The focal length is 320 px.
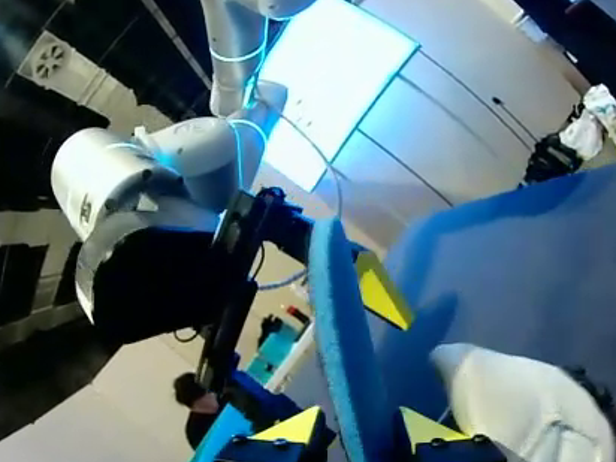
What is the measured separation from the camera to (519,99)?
186.3 centimetres

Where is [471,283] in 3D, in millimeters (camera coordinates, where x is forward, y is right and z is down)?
(349, 201, 60)

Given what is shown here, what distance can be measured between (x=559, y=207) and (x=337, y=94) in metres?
1.442

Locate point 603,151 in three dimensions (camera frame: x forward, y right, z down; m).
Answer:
(1.286, 1.766, -0.620)

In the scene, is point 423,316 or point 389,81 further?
point 389,81

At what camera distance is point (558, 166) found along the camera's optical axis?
1.576m

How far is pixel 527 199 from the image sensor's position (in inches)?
13.92

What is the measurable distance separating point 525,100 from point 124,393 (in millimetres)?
3938

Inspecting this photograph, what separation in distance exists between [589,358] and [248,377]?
8.88 inches

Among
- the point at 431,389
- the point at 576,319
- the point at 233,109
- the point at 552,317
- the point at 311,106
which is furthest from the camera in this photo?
the point at 311,106

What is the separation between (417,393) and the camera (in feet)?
0.932

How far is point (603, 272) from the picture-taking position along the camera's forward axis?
15.7 centimetres

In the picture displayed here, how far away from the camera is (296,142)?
5.769 ft

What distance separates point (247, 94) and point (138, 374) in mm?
2620

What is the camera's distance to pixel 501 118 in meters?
1.909

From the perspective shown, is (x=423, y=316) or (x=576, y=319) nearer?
(x=576, y=319)

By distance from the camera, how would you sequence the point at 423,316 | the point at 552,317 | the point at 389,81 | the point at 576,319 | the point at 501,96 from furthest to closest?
the point at 501,96 > the point at 389,81 > the point at 423,316 > the point at 552,317 > the point at 576,319

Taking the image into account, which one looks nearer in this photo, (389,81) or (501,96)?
(389,81)

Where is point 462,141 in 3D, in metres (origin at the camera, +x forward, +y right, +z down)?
(1.937, 1.024, -0.659)

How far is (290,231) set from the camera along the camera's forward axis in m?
0.175

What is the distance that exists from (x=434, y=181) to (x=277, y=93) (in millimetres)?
1658

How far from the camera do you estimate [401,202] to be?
6.792 ft

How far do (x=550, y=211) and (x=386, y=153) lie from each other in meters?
1.843
